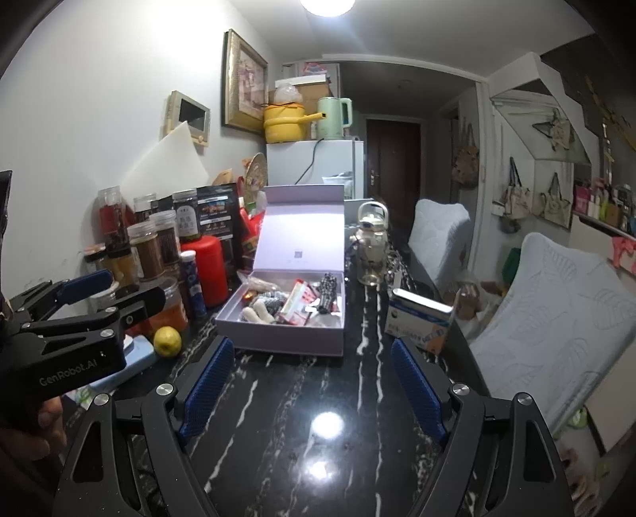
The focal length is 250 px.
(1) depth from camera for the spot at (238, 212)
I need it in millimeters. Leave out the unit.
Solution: 613
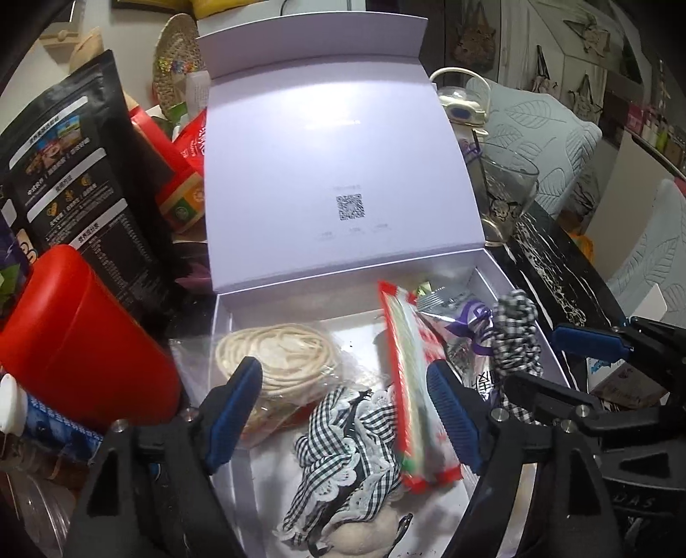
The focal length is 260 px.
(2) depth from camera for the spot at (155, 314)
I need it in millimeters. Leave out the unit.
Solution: 212
